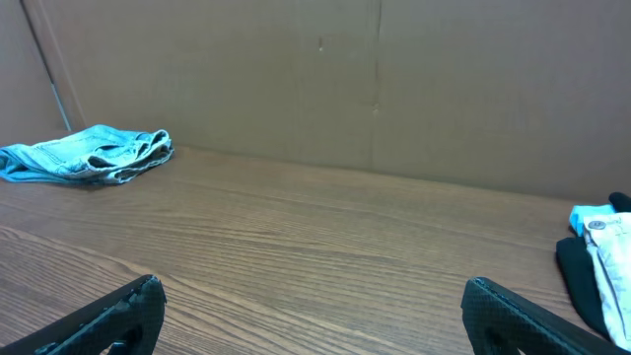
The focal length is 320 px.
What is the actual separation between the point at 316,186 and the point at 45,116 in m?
0.87

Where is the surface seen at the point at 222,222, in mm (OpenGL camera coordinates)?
(-135, -69, -480)

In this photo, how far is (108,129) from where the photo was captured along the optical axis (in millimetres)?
751

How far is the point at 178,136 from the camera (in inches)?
30.92

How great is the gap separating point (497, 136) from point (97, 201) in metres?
0.69

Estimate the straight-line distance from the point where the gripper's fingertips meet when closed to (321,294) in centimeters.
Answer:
27.2

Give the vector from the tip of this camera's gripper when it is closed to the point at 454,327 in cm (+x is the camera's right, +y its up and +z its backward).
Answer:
(13.8, -11.3, -21.4)

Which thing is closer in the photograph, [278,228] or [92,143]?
[278,228]

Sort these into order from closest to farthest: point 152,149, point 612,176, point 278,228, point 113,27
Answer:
point 278,228
point 612,176
point 152,149
point 113,27

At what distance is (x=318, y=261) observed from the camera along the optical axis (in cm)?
39.9

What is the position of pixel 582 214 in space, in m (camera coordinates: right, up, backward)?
(0.382, -0.054, -0.449)

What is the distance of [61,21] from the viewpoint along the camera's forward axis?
29.83 inches

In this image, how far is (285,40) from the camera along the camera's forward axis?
0.58m

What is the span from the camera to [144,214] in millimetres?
501

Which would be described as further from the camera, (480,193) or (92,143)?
(92,143)

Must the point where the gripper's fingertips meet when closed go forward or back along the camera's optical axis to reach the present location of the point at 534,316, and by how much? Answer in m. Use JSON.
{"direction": "back", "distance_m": 0.028}

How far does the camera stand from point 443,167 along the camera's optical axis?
0.59 metres

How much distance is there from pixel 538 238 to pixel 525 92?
0.740ft

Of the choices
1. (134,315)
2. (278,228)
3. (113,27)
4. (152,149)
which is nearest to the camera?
(134,315)

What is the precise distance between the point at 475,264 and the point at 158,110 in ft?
2.42

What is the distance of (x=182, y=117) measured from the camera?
0.75 m

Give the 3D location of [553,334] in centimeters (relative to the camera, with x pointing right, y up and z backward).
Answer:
(4.6, -3.1, -6.1)

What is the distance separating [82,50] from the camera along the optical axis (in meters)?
0.78

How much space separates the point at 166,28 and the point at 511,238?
73.6 cm

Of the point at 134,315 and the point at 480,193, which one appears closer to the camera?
the point at 134,315

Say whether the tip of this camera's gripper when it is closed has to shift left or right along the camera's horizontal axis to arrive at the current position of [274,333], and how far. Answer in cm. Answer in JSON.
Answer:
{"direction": "left", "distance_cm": 3.6}
